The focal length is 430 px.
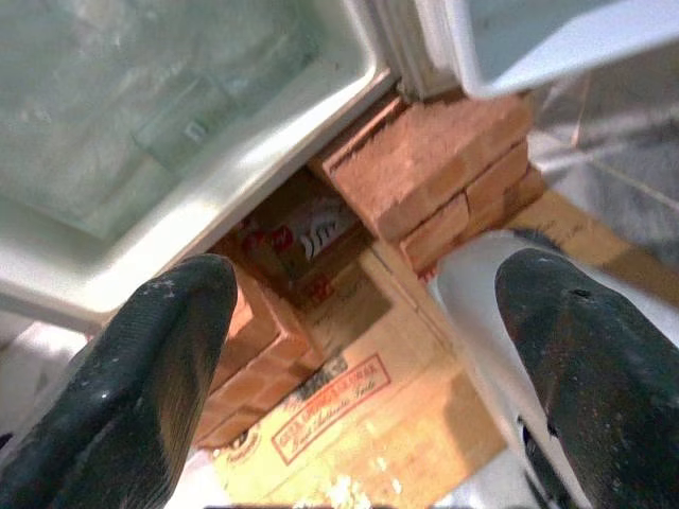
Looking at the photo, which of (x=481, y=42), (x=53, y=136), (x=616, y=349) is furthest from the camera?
(x=53, y=136)

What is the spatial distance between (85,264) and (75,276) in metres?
0.020

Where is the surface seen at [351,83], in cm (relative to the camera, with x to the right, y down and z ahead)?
(1.2, -18.1, 45.8)

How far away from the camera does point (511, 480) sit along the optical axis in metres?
0.456

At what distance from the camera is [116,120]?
42.9 centimetres

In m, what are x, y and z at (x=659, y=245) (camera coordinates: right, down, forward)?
(0.374, -0.009, 0.502)

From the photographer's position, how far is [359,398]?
560mm

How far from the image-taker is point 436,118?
45.5cm

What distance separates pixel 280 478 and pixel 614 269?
486 mm

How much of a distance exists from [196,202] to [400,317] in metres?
0.299

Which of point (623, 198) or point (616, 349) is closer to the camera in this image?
point (616, 349)

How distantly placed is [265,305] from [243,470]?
0.246 m

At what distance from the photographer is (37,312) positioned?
1.342 feet

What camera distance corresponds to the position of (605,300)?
70 mm

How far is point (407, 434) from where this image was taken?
0.518m

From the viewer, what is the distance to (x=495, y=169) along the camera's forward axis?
19.00 inches

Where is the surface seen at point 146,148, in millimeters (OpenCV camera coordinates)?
(-207, -112, 463)

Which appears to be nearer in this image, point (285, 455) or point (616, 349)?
point (616, 349)

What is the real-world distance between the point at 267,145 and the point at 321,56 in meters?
0.124

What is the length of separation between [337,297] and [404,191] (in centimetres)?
24.5

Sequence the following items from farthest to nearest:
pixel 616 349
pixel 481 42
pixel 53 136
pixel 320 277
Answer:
pixel 320 277
pixel 53 136
pixel 481 42
pixel 616 349

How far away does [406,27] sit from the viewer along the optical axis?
36.8 centimetres
